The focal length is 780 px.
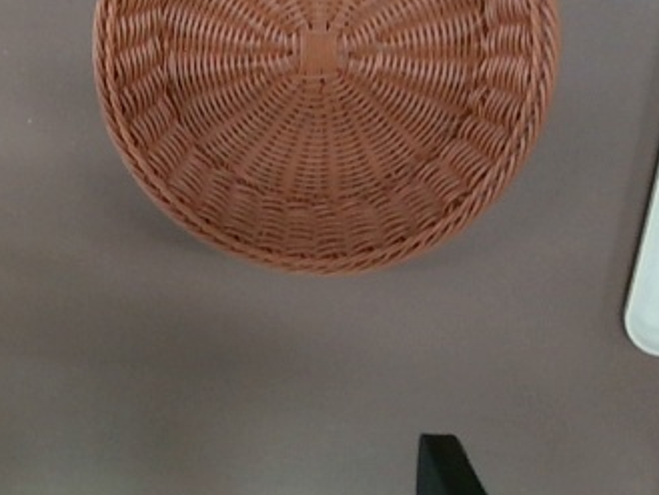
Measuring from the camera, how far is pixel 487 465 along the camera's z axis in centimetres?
67.0

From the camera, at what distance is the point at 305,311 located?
0.616 metres

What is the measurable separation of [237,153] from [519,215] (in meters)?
0.212

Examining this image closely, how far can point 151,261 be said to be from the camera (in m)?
0.600

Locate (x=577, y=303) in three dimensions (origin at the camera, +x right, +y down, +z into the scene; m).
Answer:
(0.186, 0.041, 0.612)

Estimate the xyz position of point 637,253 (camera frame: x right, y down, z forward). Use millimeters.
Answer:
(224, 3, 594)

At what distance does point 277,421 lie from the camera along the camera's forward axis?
656mm

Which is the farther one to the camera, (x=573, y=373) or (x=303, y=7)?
(x=573, y=373)

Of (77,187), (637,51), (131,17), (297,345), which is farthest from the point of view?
(297,345)

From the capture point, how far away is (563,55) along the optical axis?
538mm

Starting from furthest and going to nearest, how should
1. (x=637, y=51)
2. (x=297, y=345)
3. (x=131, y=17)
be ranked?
1. (x=297, y=345)
2. (x=637, y=51)
3. (x=131, y=17)

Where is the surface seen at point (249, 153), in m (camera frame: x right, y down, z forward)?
(-0.058, -0.068, 0.555)

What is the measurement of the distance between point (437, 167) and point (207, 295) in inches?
8.09

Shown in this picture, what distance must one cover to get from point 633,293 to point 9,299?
0.486 m

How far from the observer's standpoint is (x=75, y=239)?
1.946 ft

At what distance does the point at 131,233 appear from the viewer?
1.938ft

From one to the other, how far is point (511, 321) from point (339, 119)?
21.0 centimetres

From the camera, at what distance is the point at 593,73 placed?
543mm

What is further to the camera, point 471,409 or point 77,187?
point 471,409

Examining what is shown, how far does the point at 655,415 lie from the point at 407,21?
1.225 feet

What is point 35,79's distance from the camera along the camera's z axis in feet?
1.786

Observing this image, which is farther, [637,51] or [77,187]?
[77,187]

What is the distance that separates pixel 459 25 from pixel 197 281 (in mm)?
273
